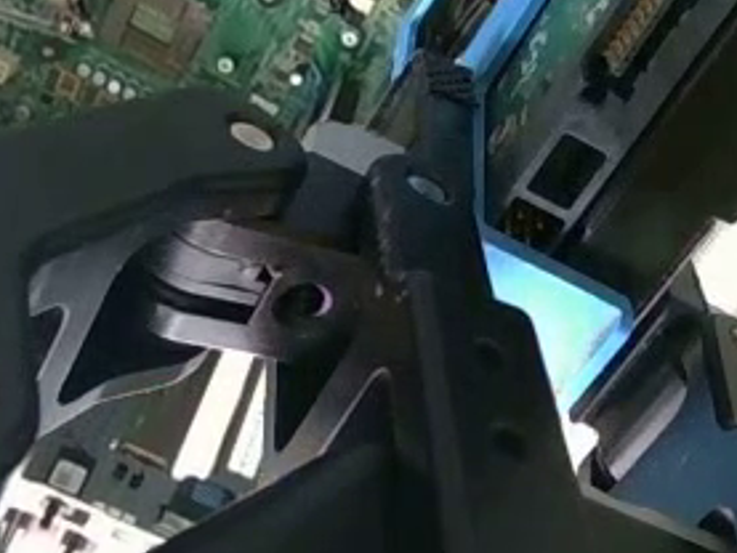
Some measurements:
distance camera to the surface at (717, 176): 13 cm
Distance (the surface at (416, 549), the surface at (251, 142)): 5 cm
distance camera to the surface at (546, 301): 13 cm
